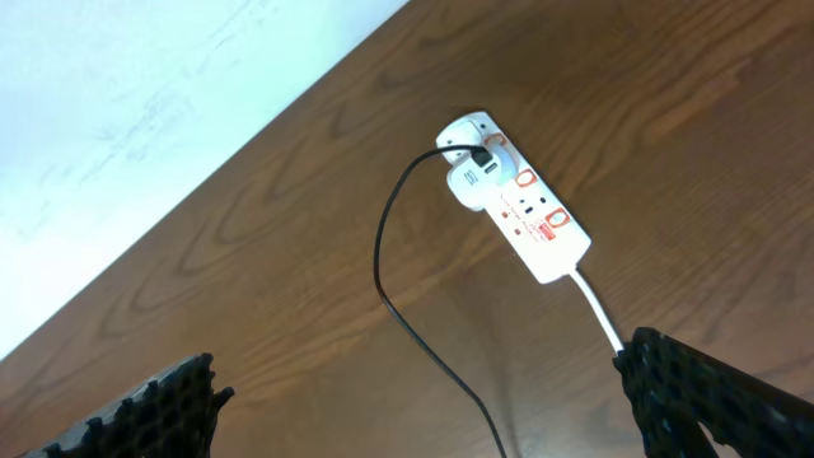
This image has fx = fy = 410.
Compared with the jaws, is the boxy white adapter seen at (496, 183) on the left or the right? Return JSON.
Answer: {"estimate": "right"}
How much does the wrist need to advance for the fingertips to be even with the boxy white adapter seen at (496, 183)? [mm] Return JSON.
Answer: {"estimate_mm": 321}
